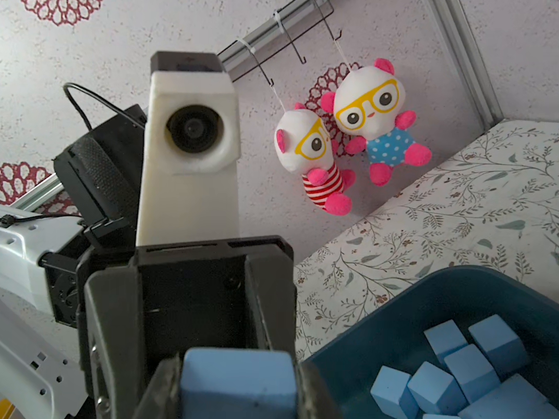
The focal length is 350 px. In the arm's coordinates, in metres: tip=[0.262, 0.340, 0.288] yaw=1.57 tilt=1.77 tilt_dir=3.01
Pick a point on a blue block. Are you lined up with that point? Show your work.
Blue block: at (393, 397)
Where the gripper would land, going straight down: (240, 383)
Error right in the image ≈ 0.024 m
Error up in the image ≈ 0.191 m (measured parallel to the ground, though from here the point appears below the landing spot)
Image right, in the arm's axes = (cos(yaw), sin(yaw)) = (cos(1.57), sin(1.57)) = (0.001, 1.000)
Image up, in the arm's axes = (-sin(yaw), cos(yaw)) = (-1.000, 0.001)
Move = error right × image right + error up × image up = 0.024 × (0.001, 1.000) + 0.191 × (-1.000, 0.001) = (-0.191, 0.024) m
New position = tip + move = (0.262, 0.340) + (-0.191, 0.024) = (0.071, 0.364) m
Distance to move = √((-0.191)² + 0.024²) = 0.193 m
Lined up (within 0.02 m)? 0.193 ≥ 0.02, so no
